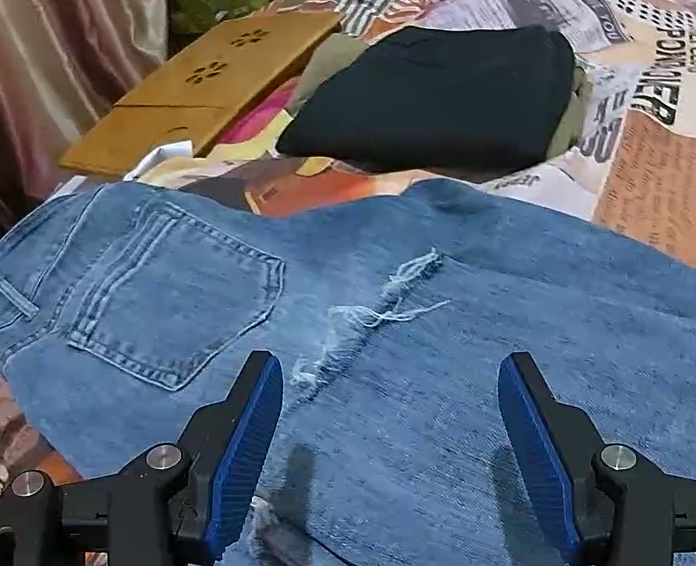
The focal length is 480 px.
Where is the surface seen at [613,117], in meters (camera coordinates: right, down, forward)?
(0.212, -0.131, 0.327)

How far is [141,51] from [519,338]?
1788 mm

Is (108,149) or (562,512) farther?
(108,149)

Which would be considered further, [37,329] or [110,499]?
[37,329]

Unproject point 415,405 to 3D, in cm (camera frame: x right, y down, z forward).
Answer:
(2.5, 4.7, 17.8)

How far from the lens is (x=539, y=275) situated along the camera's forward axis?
206 millimetres

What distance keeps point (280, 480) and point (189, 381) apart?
0.291ft

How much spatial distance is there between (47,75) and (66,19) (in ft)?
0.733

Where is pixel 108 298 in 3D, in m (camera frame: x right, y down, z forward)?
(-0.153, 0.012, 0.279)

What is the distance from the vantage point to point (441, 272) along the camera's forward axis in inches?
8.82

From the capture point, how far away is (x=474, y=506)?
0.461ft

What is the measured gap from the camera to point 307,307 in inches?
9.54

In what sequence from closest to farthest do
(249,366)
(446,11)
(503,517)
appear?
(249,366) < (503,517) < (446,11)

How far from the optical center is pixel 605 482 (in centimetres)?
6.8

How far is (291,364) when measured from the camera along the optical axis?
0.211 m

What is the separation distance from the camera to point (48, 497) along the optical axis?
65 millimetres

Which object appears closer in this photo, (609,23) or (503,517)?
(503,517)

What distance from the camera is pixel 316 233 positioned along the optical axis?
0.294 metres

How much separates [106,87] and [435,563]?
1.805 metres

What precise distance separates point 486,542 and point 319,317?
13.2cm

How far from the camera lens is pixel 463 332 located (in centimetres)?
19.7

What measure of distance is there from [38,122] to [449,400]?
64.77 inches

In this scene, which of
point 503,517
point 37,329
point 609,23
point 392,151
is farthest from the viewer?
point 609,23
